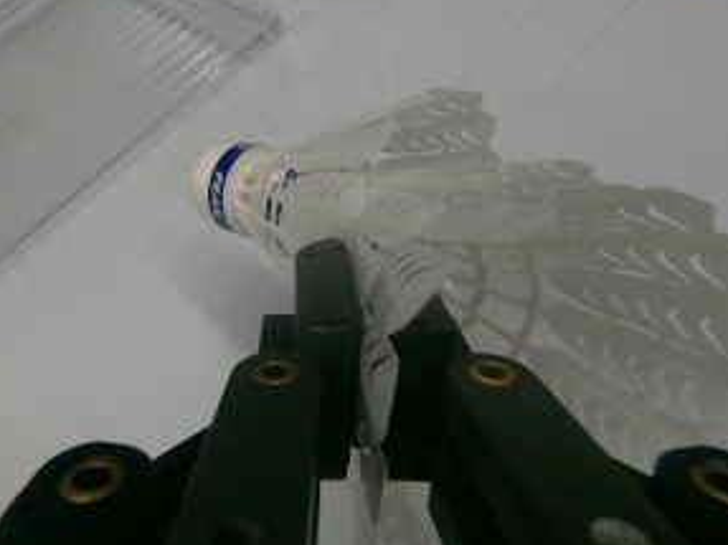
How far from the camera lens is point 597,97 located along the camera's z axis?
20.9 cm

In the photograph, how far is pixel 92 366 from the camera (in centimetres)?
18.2

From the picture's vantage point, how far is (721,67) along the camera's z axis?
0.681ft

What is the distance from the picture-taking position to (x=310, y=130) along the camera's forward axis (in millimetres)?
222

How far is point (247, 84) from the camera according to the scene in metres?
0.242

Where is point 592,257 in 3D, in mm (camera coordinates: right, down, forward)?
(61, -4, 156)

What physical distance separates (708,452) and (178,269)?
6.73 inches

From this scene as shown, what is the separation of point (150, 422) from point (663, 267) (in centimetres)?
15.6

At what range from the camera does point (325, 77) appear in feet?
0.776

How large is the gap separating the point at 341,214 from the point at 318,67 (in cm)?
14.1

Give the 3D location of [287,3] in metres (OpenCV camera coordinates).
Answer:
(-0.038, -0.132, 0.268)

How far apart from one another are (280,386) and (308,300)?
20 millimetres

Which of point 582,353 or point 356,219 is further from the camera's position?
point 582,353

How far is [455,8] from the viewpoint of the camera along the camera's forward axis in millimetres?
246

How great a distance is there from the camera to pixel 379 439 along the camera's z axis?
0.268 ft

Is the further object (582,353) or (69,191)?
(69,191)

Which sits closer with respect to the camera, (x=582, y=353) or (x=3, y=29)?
(x=582, y=353)

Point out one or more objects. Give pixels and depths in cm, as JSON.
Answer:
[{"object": "shuttlecock", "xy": [356, 198], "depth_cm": 12.5}]
